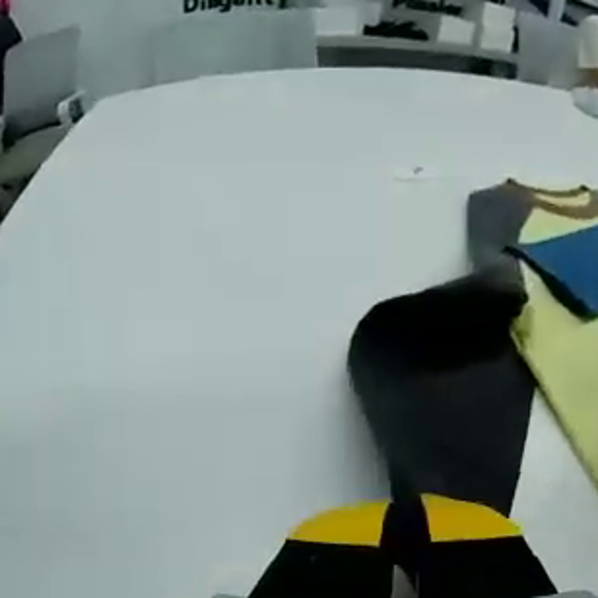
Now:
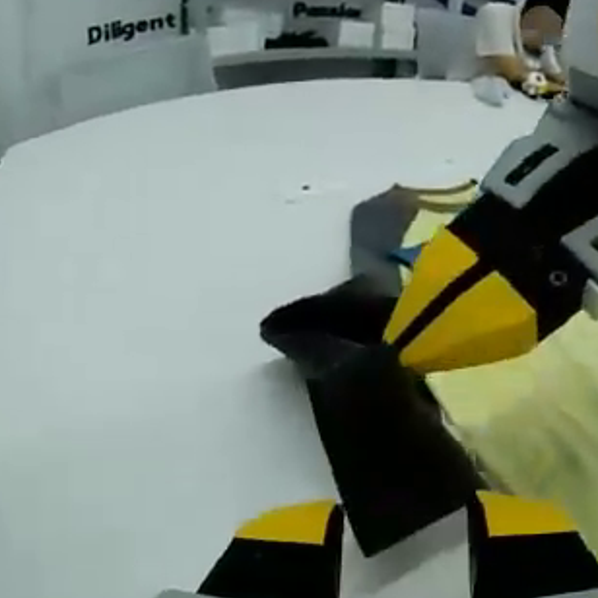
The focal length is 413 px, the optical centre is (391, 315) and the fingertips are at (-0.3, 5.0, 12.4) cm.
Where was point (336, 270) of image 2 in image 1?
[453, 257]
